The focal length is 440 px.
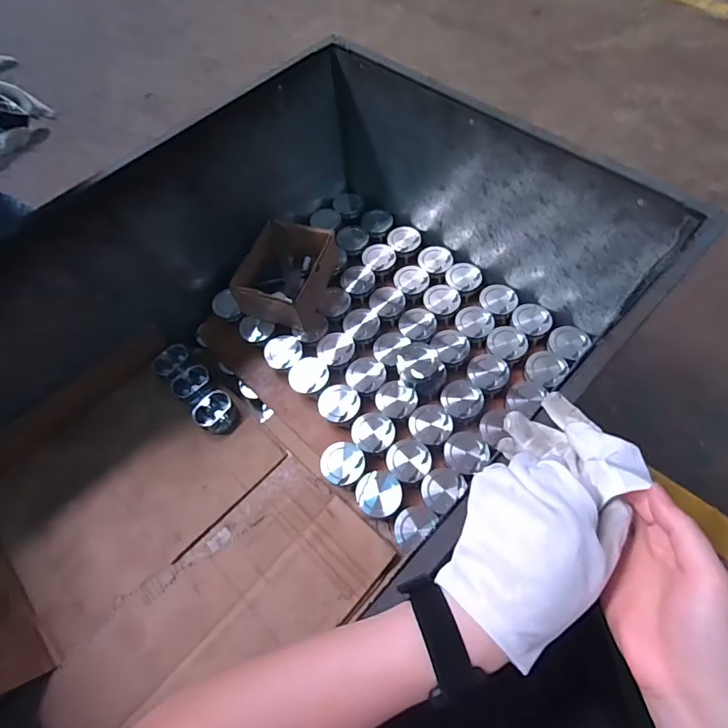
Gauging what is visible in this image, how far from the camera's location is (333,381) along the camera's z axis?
865mm

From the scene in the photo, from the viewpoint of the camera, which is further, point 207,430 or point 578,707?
point 207,430

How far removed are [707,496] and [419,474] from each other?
2.738 feet

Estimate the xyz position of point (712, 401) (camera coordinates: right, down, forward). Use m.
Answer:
(0.893, 0.095, 1.138)

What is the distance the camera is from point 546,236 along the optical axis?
30.13 inches

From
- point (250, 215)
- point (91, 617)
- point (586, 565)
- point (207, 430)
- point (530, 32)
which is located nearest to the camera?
point (586, 565)

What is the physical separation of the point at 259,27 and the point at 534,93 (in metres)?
1.29

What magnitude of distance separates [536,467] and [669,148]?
6.047ft

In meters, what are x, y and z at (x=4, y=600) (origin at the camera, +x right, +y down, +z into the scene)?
(-0.566, 0.373, 0.700)

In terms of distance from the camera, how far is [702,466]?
1.11 metres

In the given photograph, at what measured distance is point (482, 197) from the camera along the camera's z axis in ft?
2.67

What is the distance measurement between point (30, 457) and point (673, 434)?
1451 millimetres

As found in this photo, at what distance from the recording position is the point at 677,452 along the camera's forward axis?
1.14 m

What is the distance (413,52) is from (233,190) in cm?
144.3

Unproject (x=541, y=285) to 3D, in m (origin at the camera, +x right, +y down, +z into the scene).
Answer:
(0.342, -0.152, 0.859)

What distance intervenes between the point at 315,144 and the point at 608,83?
1.50m

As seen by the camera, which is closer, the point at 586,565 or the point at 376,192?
the point at 586,565

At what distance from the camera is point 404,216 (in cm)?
102.3

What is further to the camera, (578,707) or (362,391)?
(362,391)

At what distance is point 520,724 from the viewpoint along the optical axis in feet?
1.42

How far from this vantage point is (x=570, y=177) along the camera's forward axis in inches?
25.91

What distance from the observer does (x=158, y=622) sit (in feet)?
2.32

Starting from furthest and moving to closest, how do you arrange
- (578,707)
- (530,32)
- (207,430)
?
(530,32), (207,430), (578,707)
